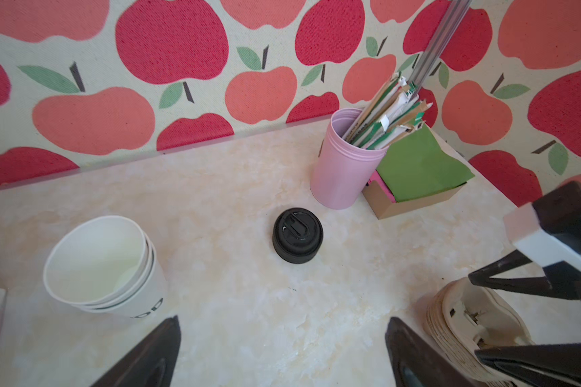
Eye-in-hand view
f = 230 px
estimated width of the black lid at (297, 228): 9 centimeters.
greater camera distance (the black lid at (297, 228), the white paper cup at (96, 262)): The black lid.
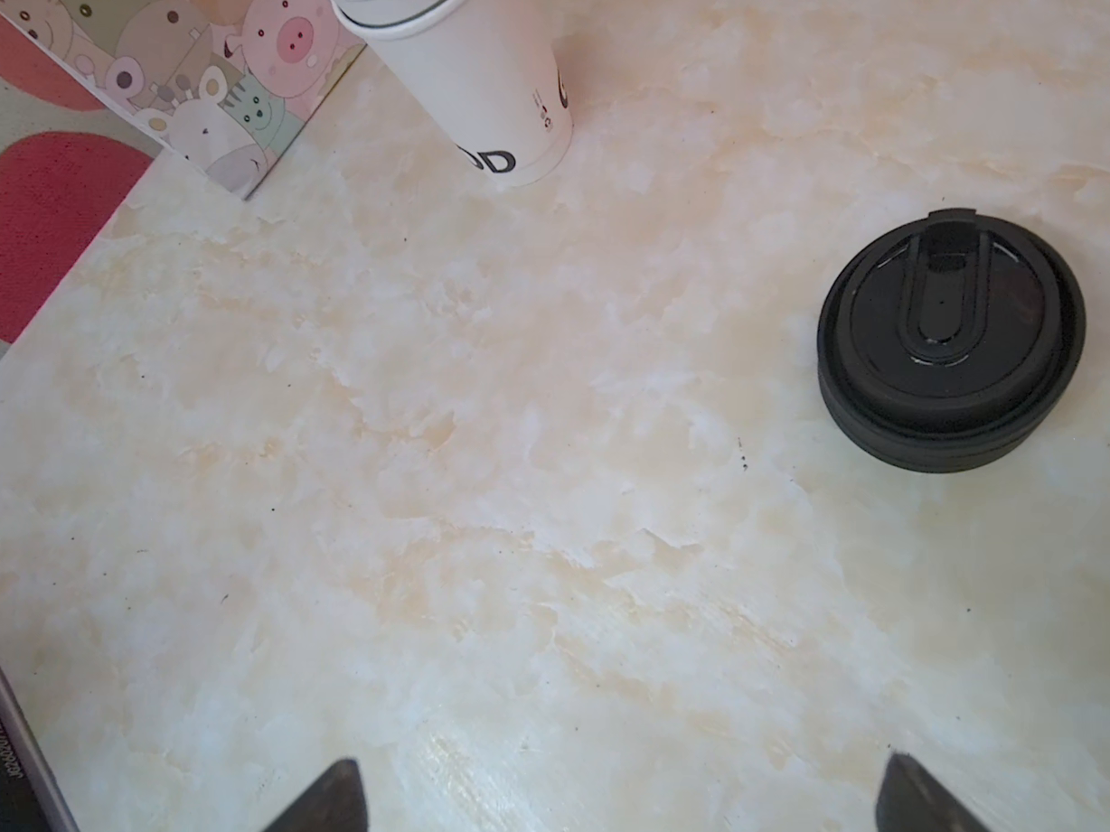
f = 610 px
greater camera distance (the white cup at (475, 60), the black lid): The white cup.
